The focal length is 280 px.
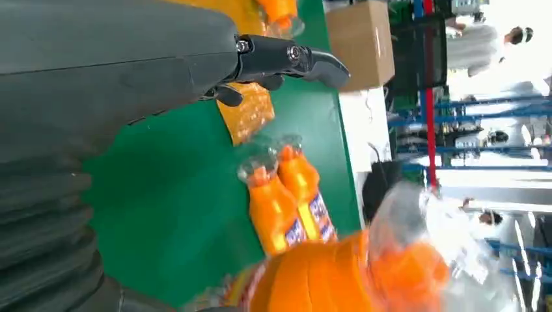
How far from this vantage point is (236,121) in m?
0.42

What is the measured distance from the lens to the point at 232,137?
1.351 ft

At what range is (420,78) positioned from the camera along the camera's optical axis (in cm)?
179.4

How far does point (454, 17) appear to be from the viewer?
3.12 metres

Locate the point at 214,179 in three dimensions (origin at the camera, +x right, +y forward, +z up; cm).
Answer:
(-8.4, 38.8, -3.0)

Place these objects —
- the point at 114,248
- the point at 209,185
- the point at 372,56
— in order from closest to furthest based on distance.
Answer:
the point at 114,248 < the point at 209,185 < the point at 372,56

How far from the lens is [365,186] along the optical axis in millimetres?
941

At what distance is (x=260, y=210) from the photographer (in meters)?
0.42

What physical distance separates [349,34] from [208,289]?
64.1cm

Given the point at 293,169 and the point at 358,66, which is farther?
the point at 358,66

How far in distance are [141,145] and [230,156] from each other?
0.14 meters

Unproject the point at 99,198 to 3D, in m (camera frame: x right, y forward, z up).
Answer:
(-0.164, 0.260, -0.038)

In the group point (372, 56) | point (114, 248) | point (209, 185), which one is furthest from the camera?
point (372, 56)

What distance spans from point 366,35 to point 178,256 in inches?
25.14

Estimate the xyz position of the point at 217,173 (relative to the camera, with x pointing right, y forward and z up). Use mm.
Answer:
(-81, 395, -21)

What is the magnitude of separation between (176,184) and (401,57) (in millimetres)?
1875

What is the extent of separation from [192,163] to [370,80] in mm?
543

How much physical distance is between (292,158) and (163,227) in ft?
0.78

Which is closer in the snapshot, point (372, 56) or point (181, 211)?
point (181, 211)

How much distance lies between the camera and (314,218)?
1.679 feet

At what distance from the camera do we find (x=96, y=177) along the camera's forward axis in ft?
0.85

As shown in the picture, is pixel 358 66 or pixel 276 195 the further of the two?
pixel 358 66

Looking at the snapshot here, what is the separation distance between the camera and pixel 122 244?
0.28 metres
